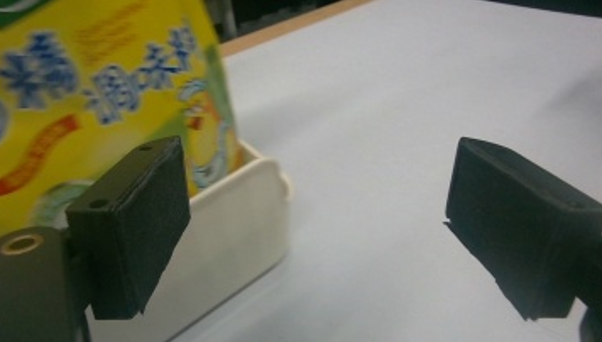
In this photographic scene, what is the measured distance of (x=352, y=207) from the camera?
0.854ft

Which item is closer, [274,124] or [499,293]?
[499,293]

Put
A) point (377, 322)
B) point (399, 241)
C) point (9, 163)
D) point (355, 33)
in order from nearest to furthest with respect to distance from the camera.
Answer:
1. point (9, 163)
2. point (377, 322)
3. point (399, 241)
4. point (355, 33)

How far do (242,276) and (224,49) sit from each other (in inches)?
16.15

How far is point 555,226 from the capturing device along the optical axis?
0.07m

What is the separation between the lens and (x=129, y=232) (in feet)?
0.24

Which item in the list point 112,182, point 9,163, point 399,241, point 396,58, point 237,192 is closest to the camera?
point 112,182

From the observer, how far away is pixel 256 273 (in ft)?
0.69

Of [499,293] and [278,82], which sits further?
[278,82]

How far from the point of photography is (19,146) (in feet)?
0.41

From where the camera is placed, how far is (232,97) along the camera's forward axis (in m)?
0.40

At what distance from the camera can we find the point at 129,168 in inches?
3.37

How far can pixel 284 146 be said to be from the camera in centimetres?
32.3

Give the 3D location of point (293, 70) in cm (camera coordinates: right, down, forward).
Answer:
(-0.9, -12.0, 44.1)

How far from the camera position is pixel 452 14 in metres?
0.56

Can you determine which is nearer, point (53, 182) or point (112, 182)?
point (112, 182)

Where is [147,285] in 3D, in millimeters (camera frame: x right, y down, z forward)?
(-33, 25, 79)

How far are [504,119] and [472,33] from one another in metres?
0.22

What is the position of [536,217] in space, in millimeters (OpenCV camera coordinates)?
(47, 9, 74)

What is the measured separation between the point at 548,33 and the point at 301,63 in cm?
33.2

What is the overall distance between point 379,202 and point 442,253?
56mm

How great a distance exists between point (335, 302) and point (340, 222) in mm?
60

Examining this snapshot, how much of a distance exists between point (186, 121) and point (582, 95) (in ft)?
1.26
